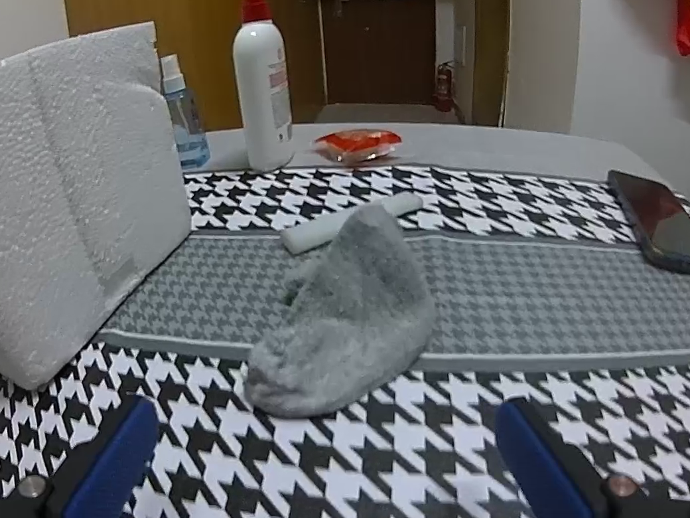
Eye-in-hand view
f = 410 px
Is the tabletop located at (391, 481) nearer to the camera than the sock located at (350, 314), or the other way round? the tabletop
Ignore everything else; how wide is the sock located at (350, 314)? about 10 centimetres
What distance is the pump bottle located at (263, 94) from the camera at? about 34 centimetres
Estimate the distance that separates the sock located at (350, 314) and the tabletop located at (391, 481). about 8 centimetres
